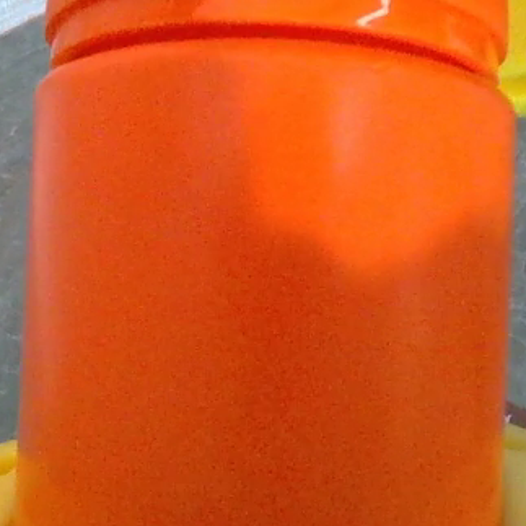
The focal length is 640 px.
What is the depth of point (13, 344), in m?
0.327
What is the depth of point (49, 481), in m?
0.062
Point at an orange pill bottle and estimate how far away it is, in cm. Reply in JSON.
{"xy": [254, 280], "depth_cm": 5.5}
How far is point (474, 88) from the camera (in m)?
0.060
